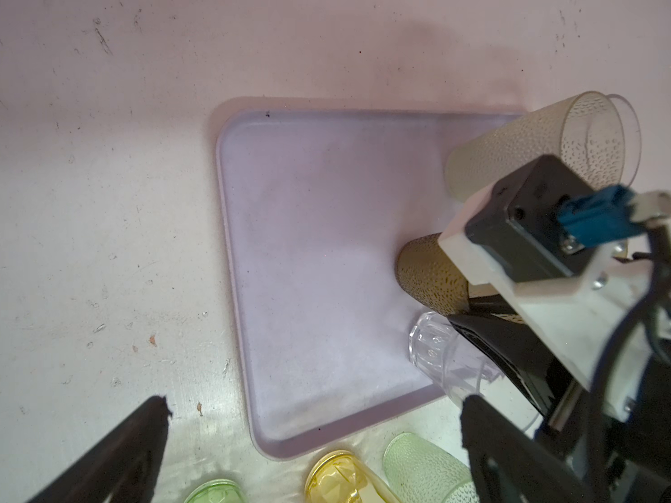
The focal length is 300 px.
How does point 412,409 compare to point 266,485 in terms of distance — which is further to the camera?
point 412,409

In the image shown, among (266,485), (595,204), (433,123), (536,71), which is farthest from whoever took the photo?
(536,71)

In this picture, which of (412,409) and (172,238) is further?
(412,409)

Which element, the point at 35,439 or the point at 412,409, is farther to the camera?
the point at 412,409

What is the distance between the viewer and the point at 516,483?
7.7cm

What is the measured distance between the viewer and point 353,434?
0.287 m

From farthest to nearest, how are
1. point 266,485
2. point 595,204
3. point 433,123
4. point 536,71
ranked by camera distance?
point 536,71 > point 433,123 > point 266,485 > point 595,204

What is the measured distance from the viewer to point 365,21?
273mm

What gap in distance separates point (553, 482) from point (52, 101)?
28.7cm

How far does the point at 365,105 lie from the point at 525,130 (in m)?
0.132

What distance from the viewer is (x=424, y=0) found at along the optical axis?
300mm

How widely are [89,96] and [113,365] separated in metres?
0.173

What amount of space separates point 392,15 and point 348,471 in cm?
39.3

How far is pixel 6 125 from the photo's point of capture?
17.0 cm

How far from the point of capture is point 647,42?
0.481 metres

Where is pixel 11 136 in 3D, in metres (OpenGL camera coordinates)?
(-0.202, 0.067, -0.171)

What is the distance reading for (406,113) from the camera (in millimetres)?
293

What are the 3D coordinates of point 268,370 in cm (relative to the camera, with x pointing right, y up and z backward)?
(-5.7, -9.3, -25.1)

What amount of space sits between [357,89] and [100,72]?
19.7 cm

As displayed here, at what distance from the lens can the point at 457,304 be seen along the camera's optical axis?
0.752ft

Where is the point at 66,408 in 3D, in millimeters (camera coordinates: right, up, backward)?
(-183, -100, -194)

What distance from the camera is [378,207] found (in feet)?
0.943

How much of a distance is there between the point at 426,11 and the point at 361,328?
298mm
